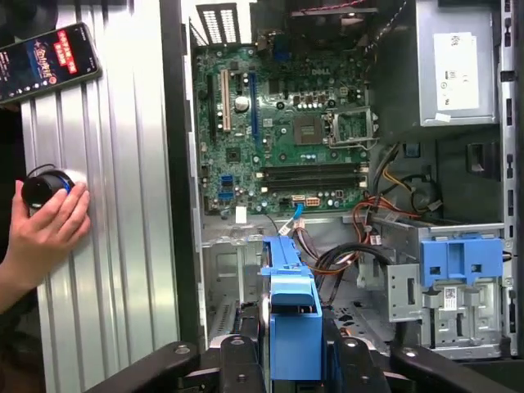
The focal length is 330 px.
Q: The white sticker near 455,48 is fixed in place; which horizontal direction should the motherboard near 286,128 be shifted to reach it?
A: Right.
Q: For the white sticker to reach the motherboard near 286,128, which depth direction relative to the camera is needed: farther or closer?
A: Farther.
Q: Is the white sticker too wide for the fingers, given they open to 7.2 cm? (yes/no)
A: No.
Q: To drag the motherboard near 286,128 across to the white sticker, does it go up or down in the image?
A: Up.
